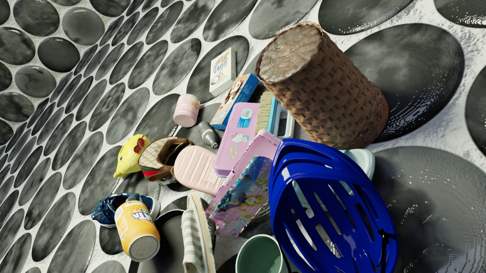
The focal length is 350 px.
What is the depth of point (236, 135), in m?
0.736
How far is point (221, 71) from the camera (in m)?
1.022
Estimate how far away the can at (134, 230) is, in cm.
79.1
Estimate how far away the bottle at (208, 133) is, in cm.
89.7
